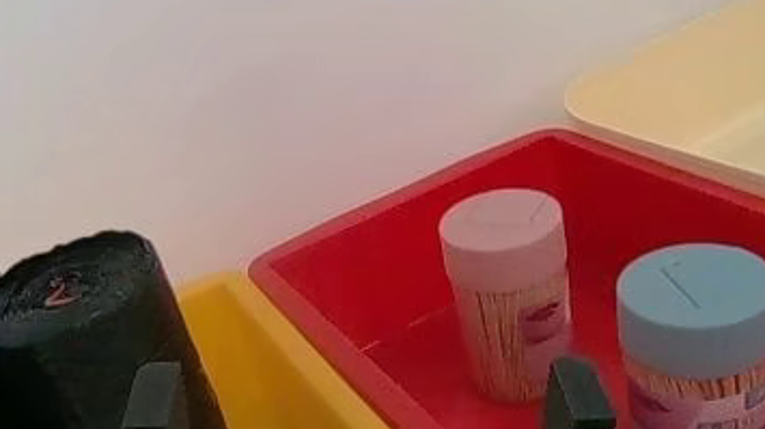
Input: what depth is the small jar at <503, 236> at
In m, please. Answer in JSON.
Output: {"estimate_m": 0.334}
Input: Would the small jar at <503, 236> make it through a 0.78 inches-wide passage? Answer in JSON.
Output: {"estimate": false}
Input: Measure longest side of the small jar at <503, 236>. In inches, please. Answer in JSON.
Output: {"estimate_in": 3.5}
